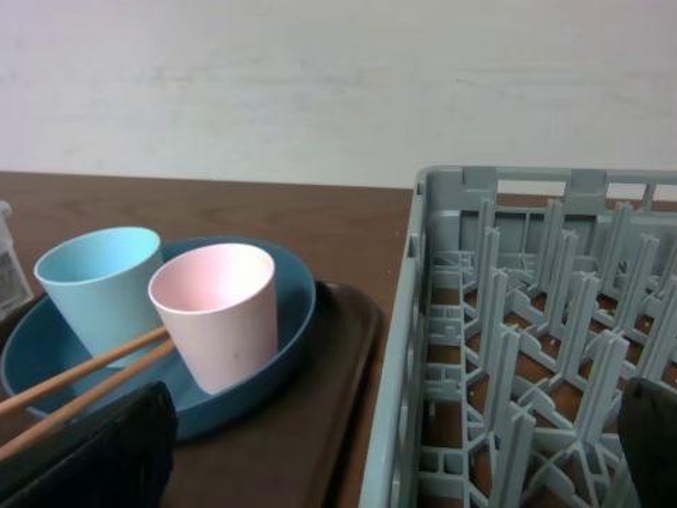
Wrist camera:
Would moving the gripper 8 centimetres in its pointing direction leave it still before the plate near (44, 347)? (Y/N)
Y
What lateral offset do the fingertips have to make up to be aligned with the plate near (44, 347)? I need it in centimeters.
Left: 23.2 centimetres
The pinkish-white cup near (213, 284) left of the gripper? (Y/N)
Y
how far forward along the gripper's axis is the pinkish-white cup near (213, 284) relative to the finger tips
I need it in centimeters.
20.2 centimetres
